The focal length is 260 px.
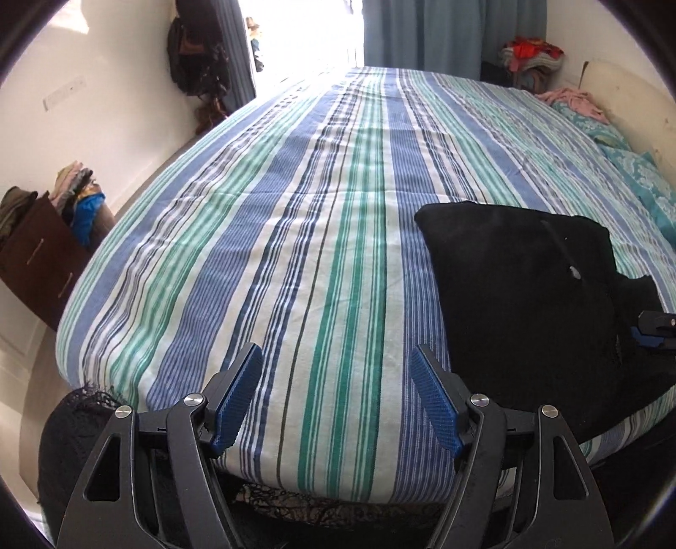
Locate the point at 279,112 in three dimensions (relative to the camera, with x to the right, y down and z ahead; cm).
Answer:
(-15.2, -45.9, 60.0)

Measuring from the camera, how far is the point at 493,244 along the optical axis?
0.22 meters

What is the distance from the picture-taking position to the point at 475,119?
56.2 cm

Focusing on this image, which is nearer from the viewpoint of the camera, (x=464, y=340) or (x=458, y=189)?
(x=464, y=340)

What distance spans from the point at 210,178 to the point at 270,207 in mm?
174

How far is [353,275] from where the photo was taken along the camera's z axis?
23.0cm

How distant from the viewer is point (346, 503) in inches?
5.30

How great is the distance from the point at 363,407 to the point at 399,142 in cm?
44.0

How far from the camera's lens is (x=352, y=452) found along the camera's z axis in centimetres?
14.0

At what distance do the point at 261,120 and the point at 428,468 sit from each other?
0.74m

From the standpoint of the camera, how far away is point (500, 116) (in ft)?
2.04

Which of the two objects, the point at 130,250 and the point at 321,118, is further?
the point at 321,118

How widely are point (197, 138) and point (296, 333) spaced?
2.47 metres

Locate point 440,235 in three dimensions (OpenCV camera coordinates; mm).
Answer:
(104, -43, 240)

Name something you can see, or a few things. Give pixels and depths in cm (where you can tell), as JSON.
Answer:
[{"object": "bed", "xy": [295, 262], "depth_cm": 24.9}, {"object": "brown dresser", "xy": [42, 257]}, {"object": "black pants", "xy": [524, 313], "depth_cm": 17.6}]

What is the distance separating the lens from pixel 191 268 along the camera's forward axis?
25.5 cm

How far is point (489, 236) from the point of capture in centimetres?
22.9
